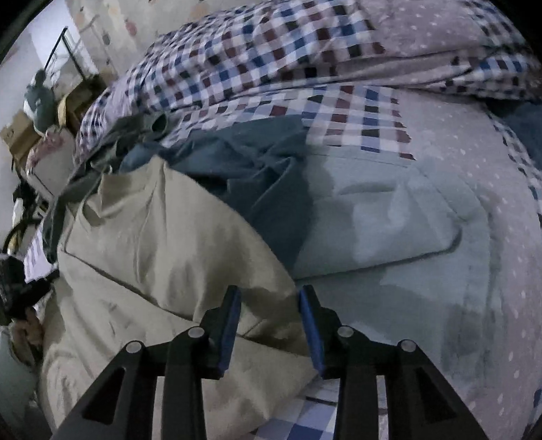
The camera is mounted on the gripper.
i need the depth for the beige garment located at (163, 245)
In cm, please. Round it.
About 15 cm from the camera.
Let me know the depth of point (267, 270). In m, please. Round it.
About 0.12 m.
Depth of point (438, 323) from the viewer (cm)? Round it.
Point (438, 323) sits about 10 cm away.
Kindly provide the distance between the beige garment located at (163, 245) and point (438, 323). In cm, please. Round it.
roughly 21 cm
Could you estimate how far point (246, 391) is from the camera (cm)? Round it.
Point (246, 391) sits about 11 cm away.
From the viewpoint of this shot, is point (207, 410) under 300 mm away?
yes
